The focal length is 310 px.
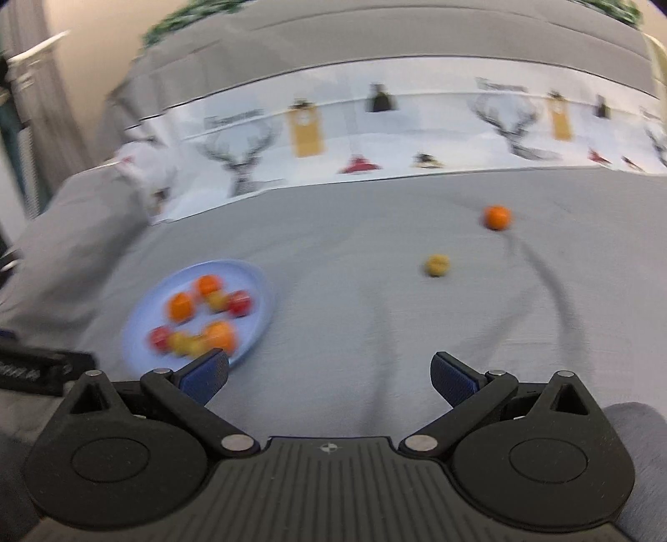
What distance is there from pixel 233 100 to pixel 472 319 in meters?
0.654

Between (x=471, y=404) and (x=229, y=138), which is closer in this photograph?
(x=471, y=404)

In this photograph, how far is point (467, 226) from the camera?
16.71 inches

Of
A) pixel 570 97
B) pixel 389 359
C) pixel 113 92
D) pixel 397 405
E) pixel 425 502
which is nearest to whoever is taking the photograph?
pixel 425 502

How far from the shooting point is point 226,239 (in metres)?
0.507

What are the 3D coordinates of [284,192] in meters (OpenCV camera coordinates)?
(-0.092, -0.173, 0.598)

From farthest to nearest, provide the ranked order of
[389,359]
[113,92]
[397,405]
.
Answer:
1. [113,92]
2. [389,359]
3. [397,405]

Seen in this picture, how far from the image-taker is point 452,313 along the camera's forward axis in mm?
315

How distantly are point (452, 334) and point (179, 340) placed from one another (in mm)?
295

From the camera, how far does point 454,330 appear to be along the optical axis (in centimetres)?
29.7

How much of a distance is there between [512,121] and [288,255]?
60.0cm

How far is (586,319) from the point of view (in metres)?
0.257

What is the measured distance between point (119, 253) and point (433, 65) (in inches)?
29.63

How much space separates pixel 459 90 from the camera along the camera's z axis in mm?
557

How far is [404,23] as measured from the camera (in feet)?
1.623

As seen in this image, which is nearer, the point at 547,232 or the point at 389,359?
the point at 389,359

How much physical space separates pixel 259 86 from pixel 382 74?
271 millimetres

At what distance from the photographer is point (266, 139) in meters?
0.639

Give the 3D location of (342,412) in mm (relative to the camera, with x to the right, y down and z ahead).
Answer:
(10, 116, 255)

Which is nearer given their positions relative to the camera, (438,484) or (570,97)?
(438,484)

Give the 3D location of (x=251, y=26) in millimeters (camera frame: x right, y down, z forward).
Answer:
(-181, -571, 513)

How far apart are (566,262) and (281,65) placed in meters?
0.655

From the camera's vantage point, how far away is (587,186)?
17.52 inches
